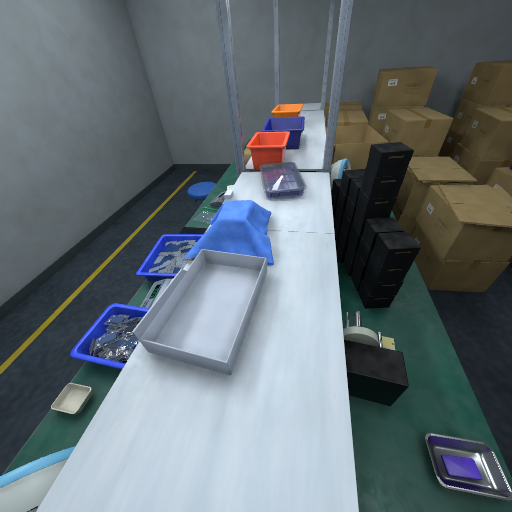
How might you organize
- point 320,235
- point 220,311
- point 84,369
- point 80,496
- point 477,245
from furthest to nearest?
1. point 477,245
2. point 84,369
3. point 320,235
4. point 220,311
5. point 80,496

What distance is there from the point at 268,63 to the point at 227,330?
3886mm

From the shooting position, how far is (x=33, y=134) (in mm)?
2172

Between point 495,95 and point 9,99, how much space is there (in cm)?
456.5

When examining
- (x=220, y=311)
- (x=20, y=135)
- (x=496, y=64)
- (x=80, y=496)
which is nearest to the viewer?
(x=80, y=496)

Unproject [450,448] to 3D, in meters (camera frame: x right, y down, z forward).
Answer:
(0.522, 0.517, 0.627)

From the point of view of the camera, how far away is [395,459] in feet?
2.04

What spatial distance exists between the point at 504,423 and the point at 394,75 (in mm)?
3212

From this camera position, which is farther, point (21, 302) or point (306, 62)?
point (306, 62)

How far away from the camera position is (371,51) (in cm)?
293.4

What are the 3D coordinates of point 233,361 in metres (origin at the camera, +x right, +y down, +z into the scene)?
(-0.045, 0.212, 0.469)

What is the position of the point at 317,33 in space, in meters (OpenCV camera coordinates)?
(0.770, -2.784, 2.922)

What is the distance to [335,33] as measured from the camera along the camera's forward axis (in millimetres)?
2891

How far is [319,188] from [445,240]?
4.257 ft

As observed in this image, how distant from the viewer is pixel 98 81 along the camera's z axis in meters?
2.78

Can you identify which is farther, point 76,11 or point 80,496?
point 76,11

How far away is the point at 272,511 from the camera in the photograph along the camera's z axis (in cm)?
32.6

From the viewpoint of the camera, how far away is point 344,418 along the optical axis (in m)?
0.40

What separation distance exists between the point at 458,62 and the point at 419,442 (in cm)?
414.9

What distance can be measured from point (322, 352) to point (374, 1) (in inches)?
156.58

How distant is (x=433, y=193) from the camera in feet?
6.16

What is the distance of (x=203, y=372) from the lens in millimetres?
477
